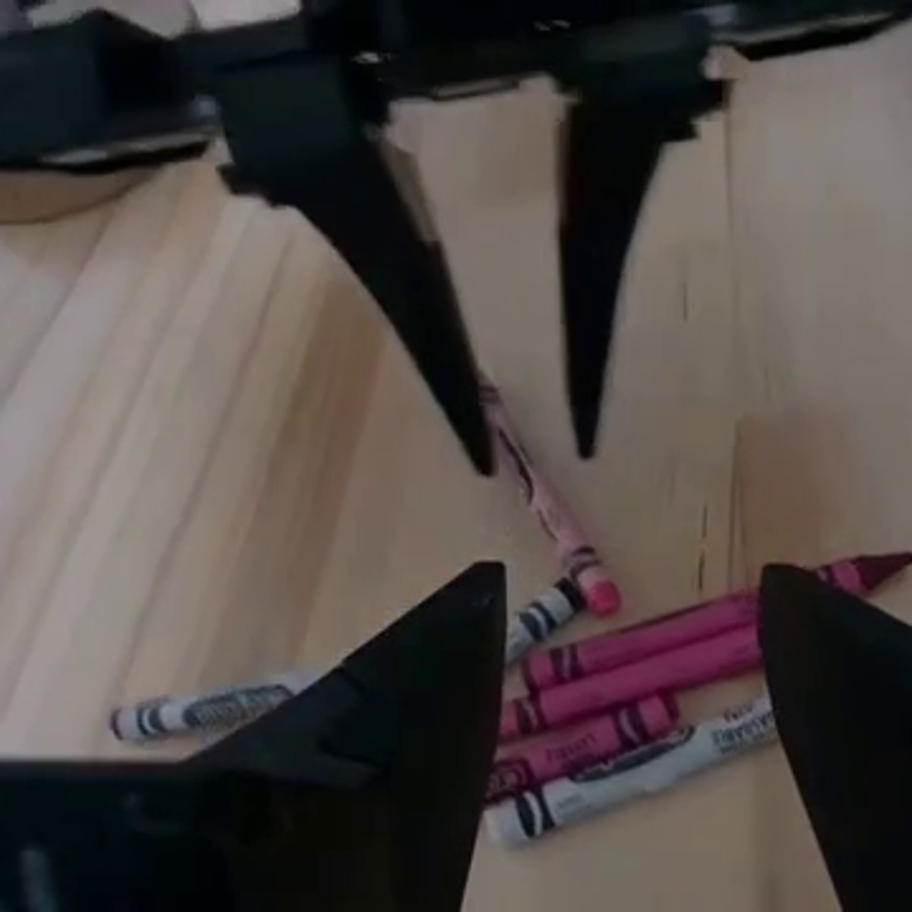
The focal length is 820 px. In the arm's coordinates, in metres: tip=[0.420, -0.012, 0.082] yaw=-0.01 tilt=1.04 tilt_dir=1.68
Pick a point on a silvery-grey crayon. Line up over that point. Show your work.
Silvery-grey crayon: pixel (657, 763)
Where the gripper would land: (695, 792)
Offset right in the picture ≈ -0.007 m
Offset up in the picture ≈ 0.005 m
Picture right, in the arm's axes = (cos(yaw), sin(yaw)) = (cos(-0.01), sin(-0.01)) = (1.000, -0.010)
Picture up, in the arm's axes = (-sin(yaw), cos(yaw)) = (0.010, 1.000)
Move = offset right * picture right + offset up * picture up = -0.007 * (1.000, -0.010) + 0.005 * (0.010, 1.000) = (-0.007, 0.005) m
New position = tip + move = (0.420, -0.012) + (-0.007, 0.005) = (0.413, -0.007) m
Distance to move = sqrt((-0.007)^2 + 0.005^2) = 0.009 m
Lined up already (within 0.02 m)? 0.009 < 0.02, so yes
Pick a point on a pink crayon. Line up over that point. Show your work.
Pink crayon: pixel (591, 743)
Where the gripper would land: (695, 792)
Offset right in the picture ≈ -0.021 m
Offset up in the picture ≈ 0.010 m
Picture right, in the arm's axes = (cos(yaw), sin(yaw)) = (cos(-0.01), sin(-0.01)) = (1.000, -0.010)
Picture up, in the arm's axes = (-sin(yaw), cos(yaw)) = (0.010, 1.000)
Move = offset right * picture right + offset up * picture up = -0.021 * (1.000, -0.010) + 0.010 * (0.010, 1.000) = (-0.021, 0.010) m
New position = tip + move = (0.420, -0.012) + (-0.021, 0.010) = (0.399, -0.002) m
Distance to move = sqrt((-0.021)^2 + 0.010^2) = 0.023 m
Lined up already (within 0.02 m)? 0.023 >= 0.02, so no
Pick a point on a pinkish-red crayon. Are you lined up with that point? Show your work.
Pinkish-red crayon: pixel (725, 611)
Where the gripper would land: (695, 792)
Offset right in the picture ≈ 0.011 m
Offset up in the picture ≈ 0.036 m
Picture right, in the arm's axes = (cos(yaw), sin(yaw)) = (cos(-0.01), sin(-0.01)) = (1.000, -0.010)
Picture up, in the arm's axes = (-sin(yaw), cos(yaw)) = (0.010, 1.000)
Move = offset right * picture right + offset up * picture up = 0.011 * (1.000, -0.010) + 0.036 * (0.010, 1.000) = (0.011, 0.036) m
New position = tip + move = (0.420, -0.012) + (0.011, 0.036) = (0.431, 0.024) m
Distance to move = sqrt(0.011^2 + 0.036^2) = 0.038 m
Lined up (within 0.02 m)? 0.038 >= 0.02, so no
